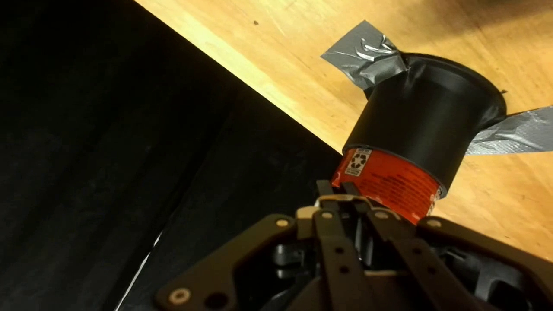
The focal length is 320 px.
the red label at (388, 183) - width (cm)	3
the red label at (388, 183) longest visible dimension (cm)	6
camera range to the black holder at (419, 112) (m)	0.21
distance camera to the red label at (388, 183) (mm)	195
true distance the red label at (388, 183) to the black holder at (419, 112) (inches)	2
